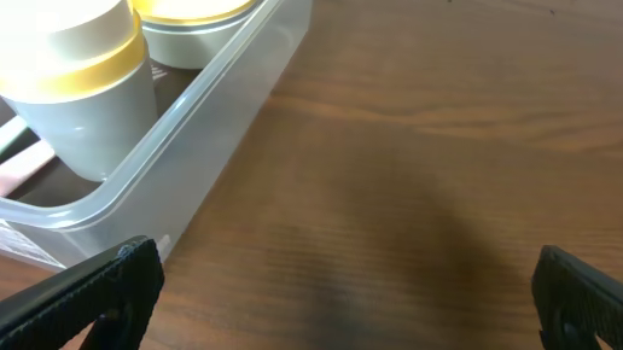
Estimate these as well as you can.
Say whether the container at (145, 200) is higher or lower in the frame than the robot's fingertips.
higher

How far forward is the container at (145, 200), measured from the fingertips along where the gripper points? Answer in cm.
7.4

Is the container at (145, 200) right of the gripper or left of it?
left

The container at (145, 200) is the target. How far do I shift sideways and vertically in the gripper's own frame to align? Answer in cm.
8.9 left and 3.0 down

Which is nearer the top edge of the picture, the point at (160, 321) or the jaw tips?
the jaw tips

